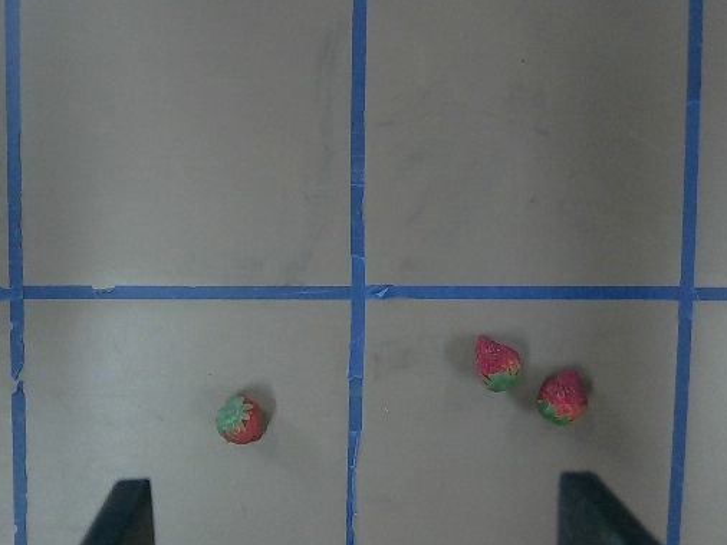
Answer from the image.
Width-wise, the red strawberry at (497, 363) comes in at 0.030 m.
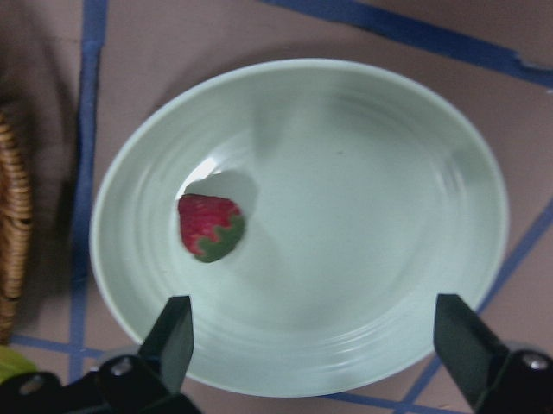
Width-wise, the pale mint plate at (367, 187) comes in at 0.187 m.
